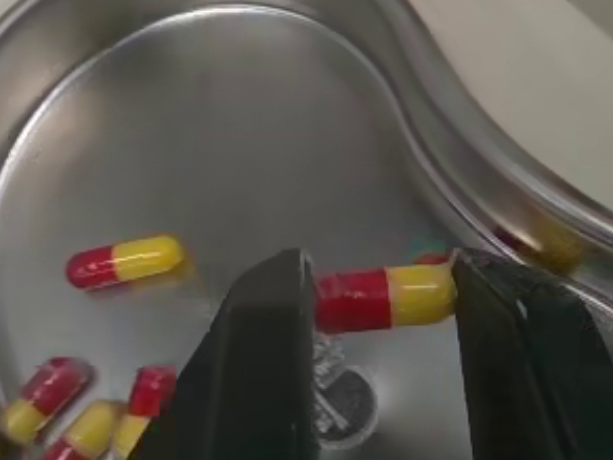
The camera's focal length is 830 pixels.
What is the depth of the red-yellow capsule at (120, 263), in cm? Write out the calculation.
True span ≈ 2.4 cm
Edge pixels: (68, 274), (183, 250)
Apparent span = sqrt((183 - 68)^2 + (274 - 250)^2) = 117 px
Depth = focal length * true span / apparent span = 830 * 2.4 / 117 = 17.0 cm
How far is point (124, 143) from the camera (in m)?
0.18
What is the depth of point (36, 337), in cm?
16.9
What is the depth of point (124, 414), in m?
0.16
